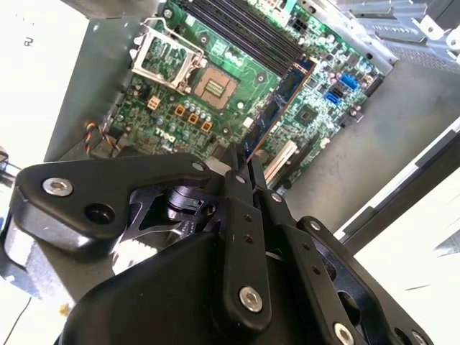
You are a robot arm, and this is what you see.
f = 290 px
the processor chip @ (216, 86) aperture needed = 3.8 cm.
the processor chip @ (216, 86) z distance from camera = 32.8 cm.
